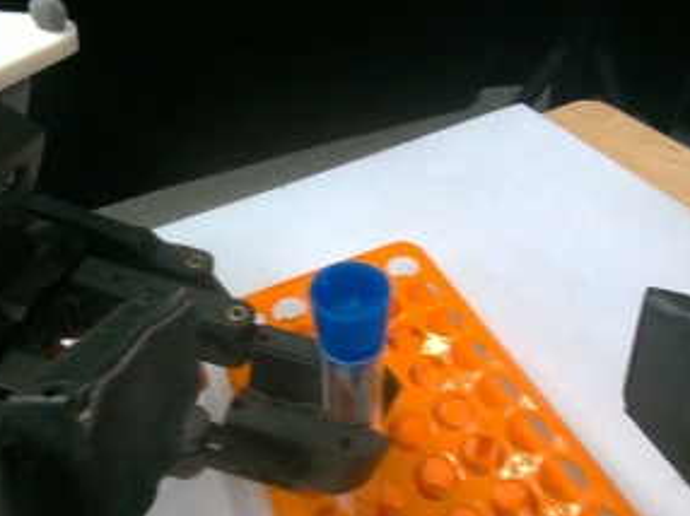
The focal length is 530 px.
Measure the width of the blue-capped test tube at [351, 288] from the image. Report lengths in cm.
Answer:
Best guess: 1.3 centimetres.
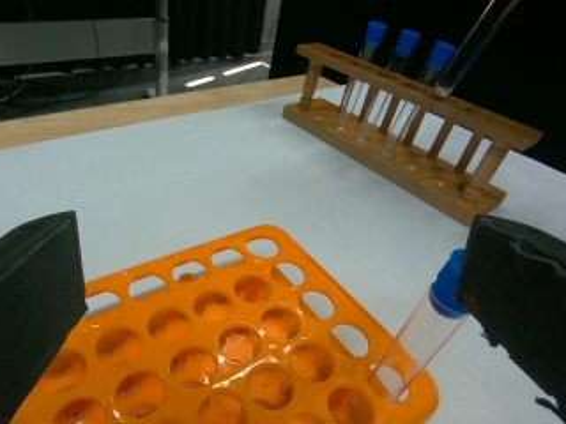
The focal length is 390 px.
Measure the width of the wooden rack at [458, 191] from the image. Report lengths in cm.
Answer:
Best guess: 8.6 centimetres.
